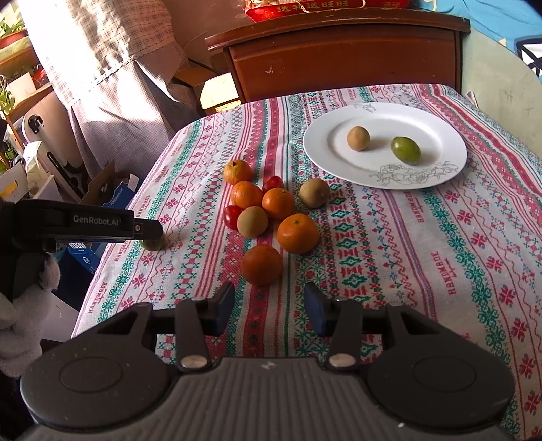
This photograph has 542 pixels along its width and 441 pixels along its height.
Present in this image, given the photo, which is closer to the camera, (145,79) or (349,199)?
(349,199)

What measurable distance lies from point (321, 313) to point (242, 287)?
0.353 feet

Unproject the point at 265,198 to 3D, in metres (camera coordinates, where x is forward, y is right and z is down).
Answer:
(0.225, -0.002, -0.026)

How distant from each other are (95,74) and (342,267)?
0.646 meters

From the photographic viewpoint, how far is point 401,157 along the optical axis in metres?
0.222

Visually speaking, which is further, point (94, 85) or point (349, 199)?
point (94, 85)

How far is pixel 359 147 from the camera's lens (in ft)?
0.857

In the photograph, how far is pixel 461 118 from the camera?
277mm

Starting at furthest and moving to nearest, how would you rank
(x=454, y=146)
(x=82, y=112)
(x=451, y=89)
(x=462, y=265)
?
(x=82, y=112), (x=451, y=89), (x=454, y=146), (x=462, y=265)

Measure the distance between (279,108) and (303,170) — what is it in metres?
0.196

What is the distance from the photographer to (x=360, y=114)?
12.62 inches

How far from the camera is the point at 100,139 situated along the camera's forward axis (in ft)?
1.714

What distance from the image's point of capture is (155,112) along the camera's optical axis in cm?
51.6

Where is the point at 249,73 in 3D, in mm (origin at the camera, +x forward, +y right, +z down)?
(404, -33, -286)

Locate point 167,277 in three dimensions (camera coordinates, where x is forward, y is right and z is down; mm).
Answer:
(217, -92, 46)

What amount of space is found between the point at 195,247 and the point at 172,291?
0.166ft

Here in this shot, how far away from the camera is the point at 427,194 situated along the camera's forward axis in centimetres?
20.6

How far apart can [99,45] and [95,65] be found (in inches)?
2.04

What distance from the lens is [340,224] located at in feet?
0.686

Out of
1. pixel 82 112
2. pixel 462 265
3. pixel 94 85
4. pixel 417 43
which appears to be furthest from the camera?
pixel 82 112

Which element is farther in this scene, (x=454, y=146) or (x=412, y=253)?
(x=454, y=146)

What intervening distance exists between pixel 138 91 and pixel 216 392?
0.630 meters

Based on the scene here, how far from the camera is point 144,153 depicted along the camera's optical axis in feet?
1.917
